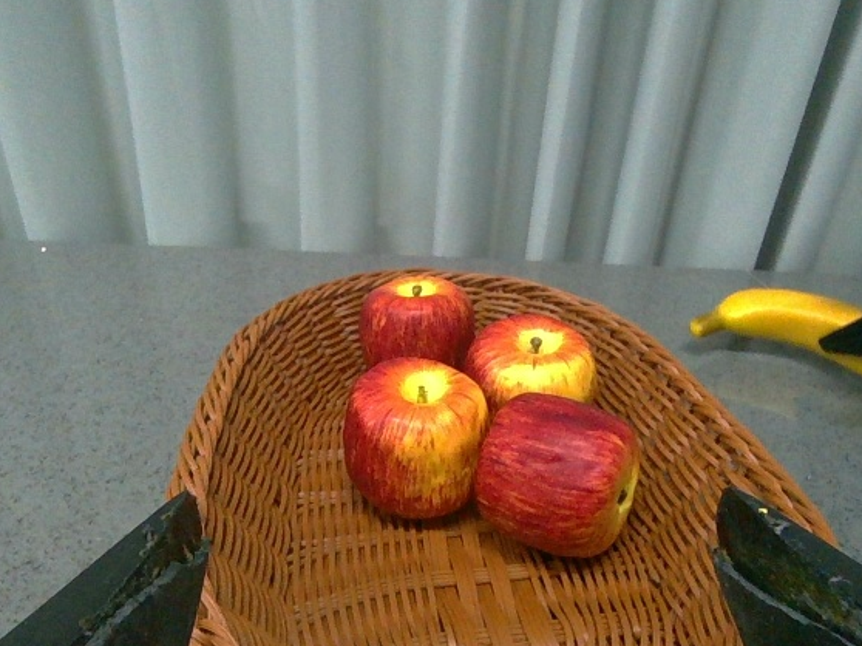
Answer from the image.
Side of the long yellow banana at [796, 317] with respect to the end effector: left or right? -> Right.
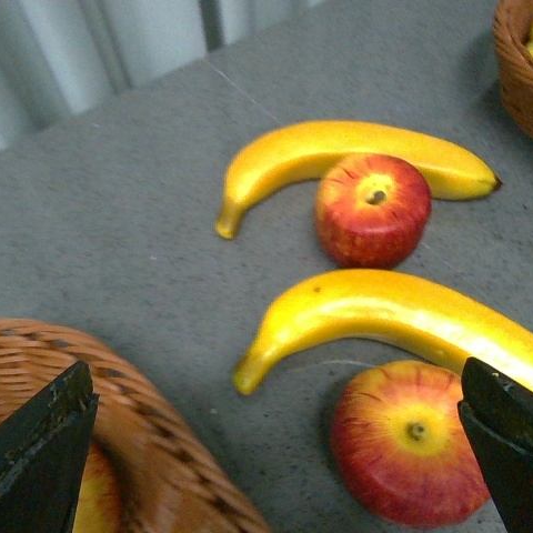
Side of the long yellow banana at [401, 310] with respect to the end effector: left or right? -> Right.
